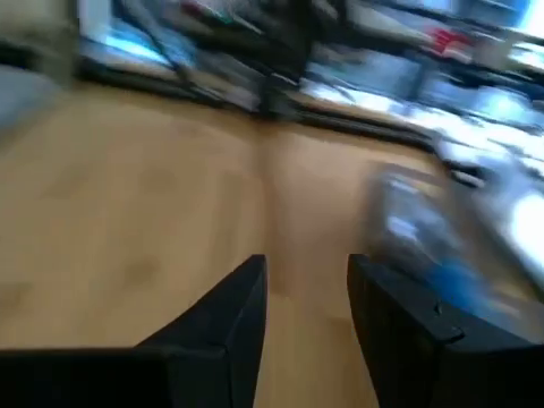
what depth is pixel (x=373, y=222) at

approx. 39.7 centimeters

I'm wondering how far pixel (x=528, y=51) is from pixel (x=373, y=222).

approx. 244.3 centimeters

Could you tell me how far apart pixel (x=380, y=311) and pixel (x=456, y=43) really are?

approx. 238.1 centimeters

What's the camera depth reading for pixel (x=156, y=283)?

approx. 35.9 centimeters

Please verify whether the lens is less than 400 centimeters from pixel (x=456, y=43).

yes

